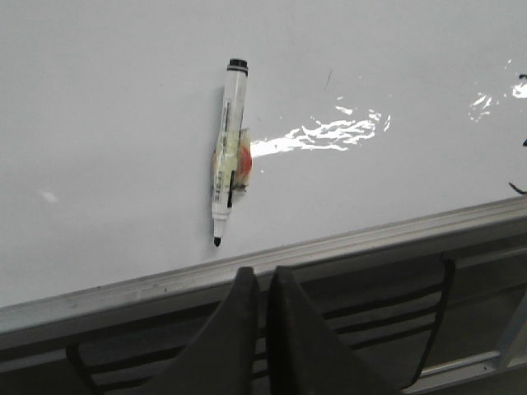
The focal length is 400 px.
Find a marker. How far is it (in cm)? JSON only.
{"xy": [226, 158], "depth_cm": 28.9}
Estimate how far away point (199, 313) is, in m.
0.39
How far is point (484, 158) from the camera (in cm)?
33.4
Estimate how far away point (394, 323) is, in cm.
47.0
